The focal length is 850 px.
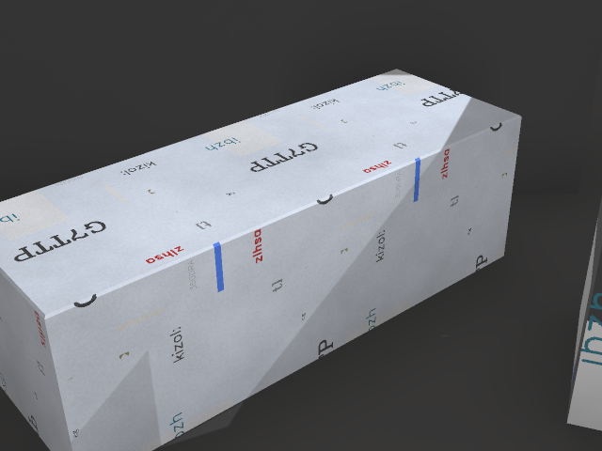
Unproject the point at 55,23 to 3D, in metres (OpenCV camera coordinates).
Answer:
(-0.111, -0.092, 0.387)

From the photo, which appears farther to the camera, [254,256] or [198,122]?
[198,122]

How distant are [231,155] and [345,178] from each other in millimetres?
46

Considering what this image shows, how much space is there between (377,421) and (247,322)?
0.057 meters

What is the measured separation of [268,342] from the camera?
0.980 ft

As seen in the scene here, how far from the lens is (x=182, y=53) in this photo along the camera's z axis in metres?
0.393

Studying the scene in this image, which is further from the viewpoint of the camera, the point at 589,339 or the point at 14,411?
the point at 14,411

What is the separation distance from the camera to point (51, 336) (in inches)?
9.35

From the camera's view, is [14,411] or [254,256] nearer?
[254,256]

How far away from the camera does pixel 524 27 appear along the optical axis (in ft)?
1.262

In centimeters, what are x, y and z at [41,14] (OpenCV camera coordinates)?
(-11.7, -9.5, 38.5)

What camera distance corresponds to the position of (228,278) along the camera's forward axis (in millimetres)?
273

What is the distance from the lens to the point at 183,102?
15.98 inches

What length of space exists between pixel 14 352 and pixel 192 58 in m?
0.173

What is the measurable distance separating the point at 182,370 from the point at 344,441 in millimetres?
60

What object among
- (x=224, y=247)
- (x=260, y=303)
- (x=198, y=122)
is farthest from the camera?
(x=198, y=122)

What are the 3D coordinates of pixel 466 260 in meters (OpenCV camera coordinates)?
(0.070, 0.015, 0.361)

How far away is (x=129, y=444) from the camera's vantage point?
274 millimetres

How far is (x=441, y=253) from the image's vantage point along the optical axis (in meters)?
0.347

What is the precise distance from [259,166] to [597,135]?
258 mm

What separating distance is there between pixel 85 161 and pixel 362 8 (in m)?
0.155

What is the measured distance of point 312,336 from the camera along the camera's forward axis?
1.029ft

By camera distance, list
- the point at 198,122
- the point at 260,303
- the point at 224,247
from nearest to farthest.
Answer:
the point at 224,247 < the point at 260,303 < the point at 198,122
